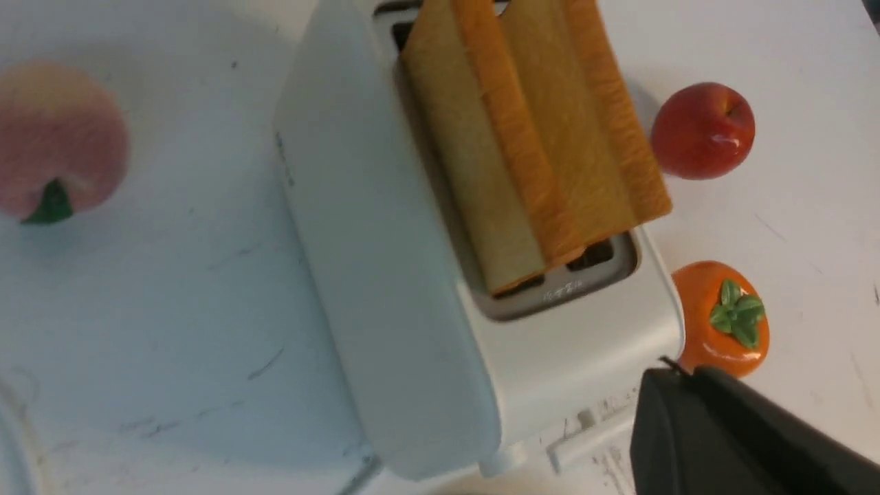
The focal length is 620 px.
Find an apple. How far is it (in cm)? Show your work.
Pixel: (704, 122)
Endpoints: (703, 82), (703, 179)
Size in the image = 179 - 82 = 97 px
True size ≈ 7.8 cm
Distance from the camera = focal length × true size / size in the image = 620 × 7.8 / 97 = 49.9 cm
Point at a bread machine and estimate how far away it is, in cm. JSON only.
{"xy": [471, 365], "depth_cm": 23.0}
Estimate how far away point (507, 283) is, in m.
0.23
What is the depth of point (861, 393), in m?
0.59
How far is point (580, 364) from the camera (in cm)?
25.5
